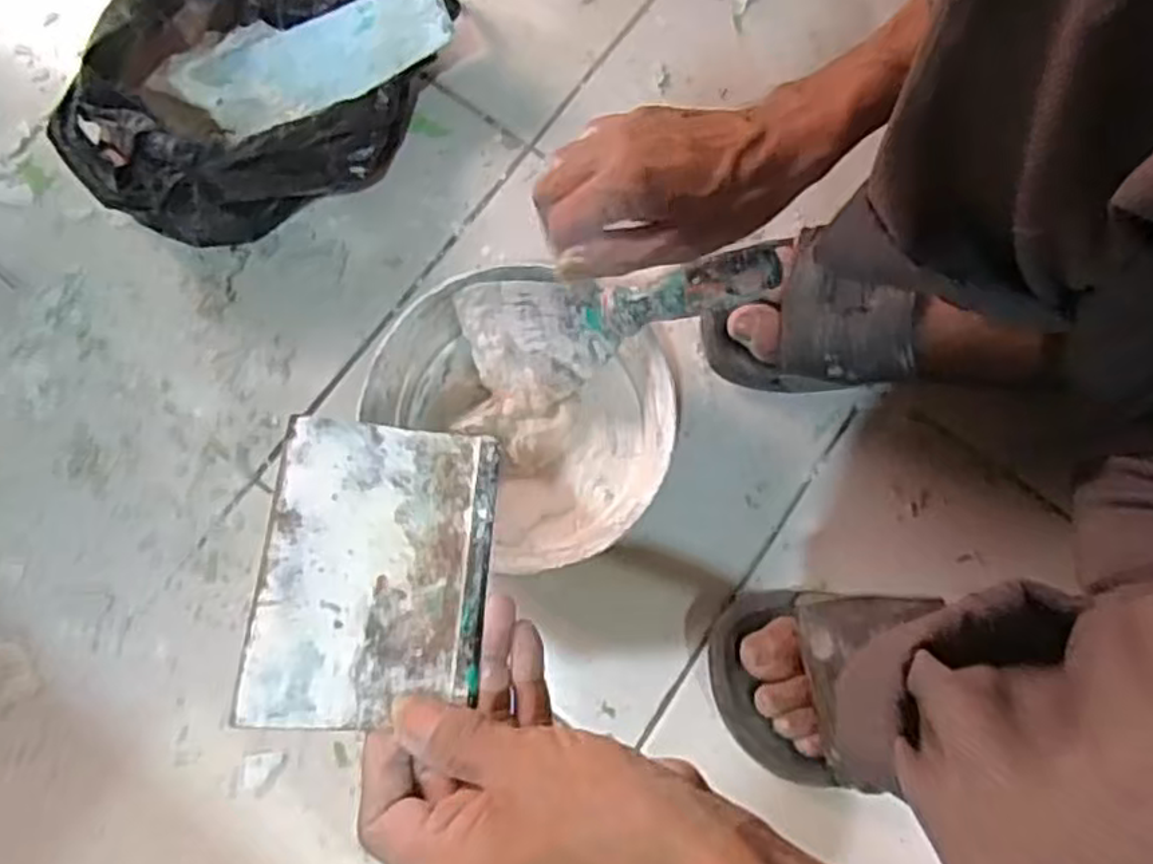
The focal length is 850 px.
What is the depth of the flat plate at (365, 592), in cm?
34.7
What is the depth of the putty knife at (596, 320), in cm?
51.2
